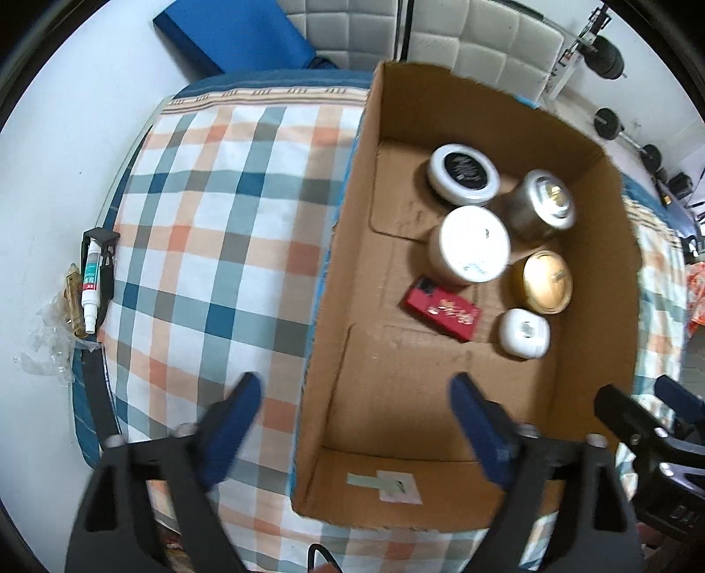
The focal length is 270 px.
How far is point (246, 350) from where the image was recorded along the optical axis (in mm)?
239

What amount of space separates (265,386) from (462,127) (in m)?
0.324

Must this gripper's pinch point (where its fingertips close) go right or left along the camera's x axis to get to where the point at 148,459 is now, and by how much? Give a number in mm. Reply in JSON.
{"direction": "left", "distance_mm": 62}

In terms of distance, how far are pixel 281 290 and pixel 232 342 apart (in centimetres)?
7.0

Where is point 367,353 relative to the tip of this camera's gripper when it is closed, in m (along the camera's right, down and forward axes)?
(0.013, 0.012, 0.102)

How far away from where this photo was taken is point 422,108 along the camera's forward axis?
0.211 meters

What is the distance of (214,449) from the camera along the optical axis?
0.065 meters

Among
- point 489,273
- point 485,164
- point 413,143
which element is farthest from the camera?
point 413,143

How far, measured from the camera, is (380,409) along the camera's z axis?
0.740ft

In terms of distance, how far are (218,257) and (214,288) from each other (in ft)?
0.105

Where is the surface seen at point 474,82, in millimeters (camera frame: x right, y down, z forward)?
(107, -191, 163)

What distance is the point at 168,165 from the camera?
264 millimetres

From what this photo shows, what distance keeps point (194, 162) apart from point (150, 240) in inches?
4.34

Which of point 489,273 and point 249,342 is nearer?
point 489,273

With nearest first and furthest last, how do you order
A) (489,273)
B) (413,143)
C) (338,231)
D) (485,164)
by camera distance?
(338,231), (489,273), (485,164), (413,143)

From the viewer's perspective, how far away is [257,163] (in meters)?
0.264

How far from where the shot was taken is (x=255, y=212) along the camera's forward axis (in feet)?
0.844

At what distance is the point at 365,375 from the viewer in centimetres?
22.9

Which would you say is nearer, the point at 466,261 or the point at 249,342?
the point at 466,261

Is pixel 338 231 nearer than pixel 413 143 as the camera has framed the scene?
Yes

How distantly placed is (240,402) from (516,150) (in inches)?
12.91

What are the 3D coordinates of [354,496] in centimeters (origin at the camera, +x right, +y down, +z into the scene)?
(0.1, 13.1, 14.5)

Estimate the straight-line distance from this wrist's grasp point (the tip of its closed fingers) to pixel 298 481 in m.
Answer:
0.072

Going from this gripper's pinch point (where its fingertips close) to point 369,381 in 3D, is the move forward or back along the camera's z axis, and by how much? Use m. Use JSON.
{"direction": "forward", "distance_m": 0.098}

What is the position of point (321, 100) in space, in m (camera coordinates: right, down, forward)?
(-0.041, -0.255, 0.276)

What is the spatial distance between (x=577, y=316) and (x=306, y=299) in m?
0.285

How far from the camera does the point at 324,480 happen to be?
0.530ft
